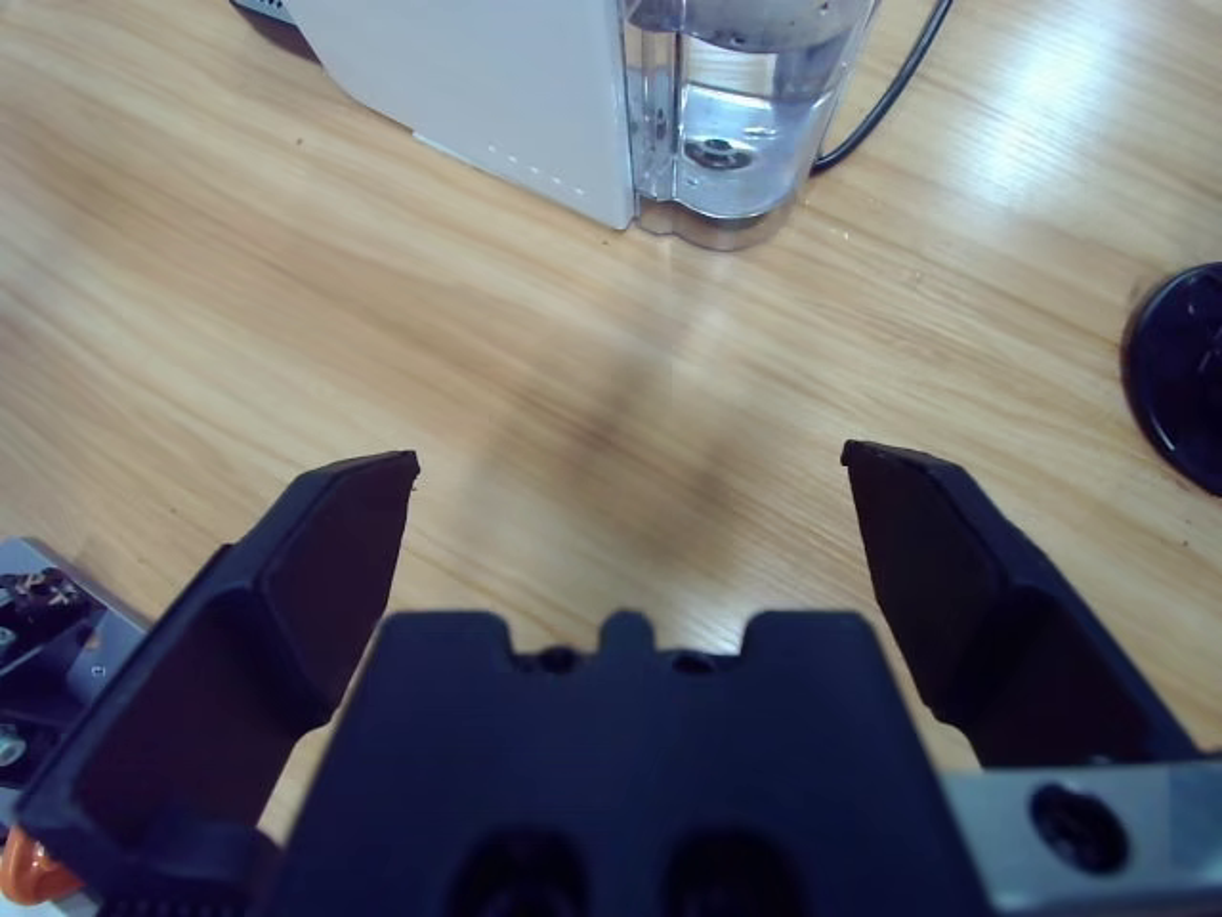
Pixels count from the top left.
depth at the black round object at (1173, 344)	9.4 inches
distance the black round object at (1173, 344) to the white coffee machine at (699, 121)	8.9 inches
